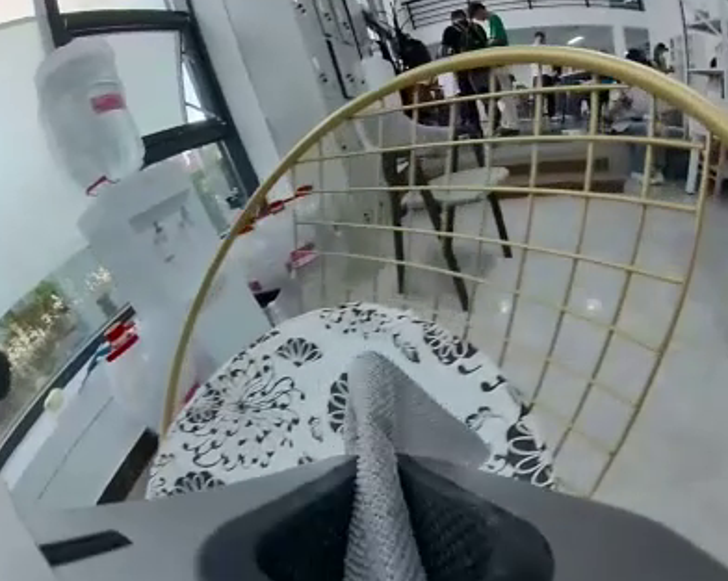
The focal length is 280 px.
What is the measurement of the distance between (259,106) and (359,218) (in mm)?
982

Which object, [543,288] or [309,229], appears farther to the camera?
[309,229]

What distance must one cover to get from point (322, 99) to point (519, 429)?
1.840 m

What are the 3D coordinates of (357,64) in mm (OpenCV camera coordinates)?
(-73, -1766, 1911)

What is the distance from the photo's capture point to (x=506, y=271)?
3.976 ft

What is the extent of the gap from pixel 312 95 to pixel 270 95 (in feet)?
0.977

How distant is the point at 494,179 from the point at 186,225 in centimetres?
107.8

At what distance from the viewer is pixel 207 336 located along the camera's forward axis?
891 millimetres

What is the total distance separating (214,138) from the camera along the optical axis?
65.99 inches

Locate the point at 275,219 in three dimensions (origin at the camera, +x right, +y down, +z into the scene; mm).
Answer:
(-463, -374, 1451)

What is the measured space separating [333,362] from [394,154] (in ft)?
2.669

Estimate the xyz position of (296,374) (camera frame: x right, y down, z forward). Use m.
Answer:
(-0.085, 0.102, 0.334)

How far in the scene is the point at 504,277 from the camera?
46.41 inches

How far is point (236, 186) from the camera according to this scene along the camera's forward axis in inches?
76.87

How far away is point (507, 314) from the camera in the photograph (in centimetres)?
98.8

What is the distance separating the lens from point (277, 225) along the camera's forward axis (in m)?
1.447

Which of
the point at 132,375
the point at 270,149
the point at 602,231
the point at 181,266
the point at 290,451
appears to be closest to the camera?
the point at 290,451

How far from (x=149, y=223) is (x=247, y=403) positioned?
0.734m

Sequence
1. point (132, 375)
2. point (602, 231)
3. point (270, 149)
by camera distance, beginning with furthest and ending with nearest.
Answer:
point (270, 149), point (602, 231), point (132, 375)

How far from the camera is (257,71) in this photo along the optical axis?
1.495 metres

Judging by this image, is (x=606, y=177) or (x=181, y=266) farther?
(x=606, y=177)

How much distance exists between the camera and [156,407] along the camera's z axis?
0.707 meters
